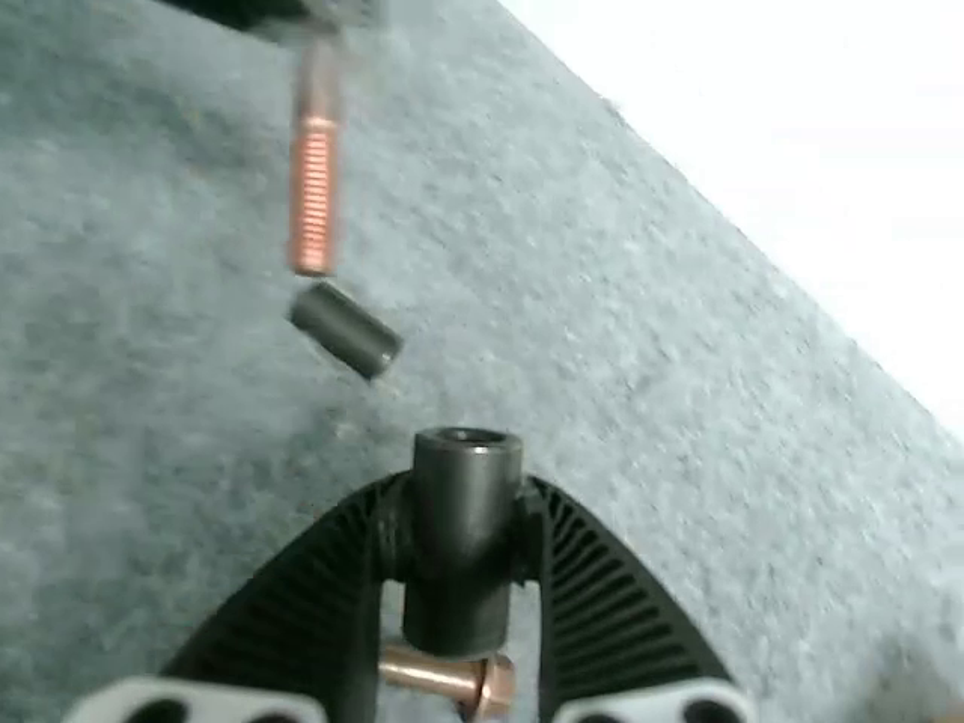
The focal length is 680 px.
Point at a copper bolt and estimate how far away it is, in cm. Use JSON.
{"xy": [317, 89], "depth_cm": 13.5}
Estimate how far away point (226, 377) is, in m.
0.199
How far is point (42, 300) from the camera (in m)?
0.187
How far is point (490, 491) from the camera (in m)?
0.115
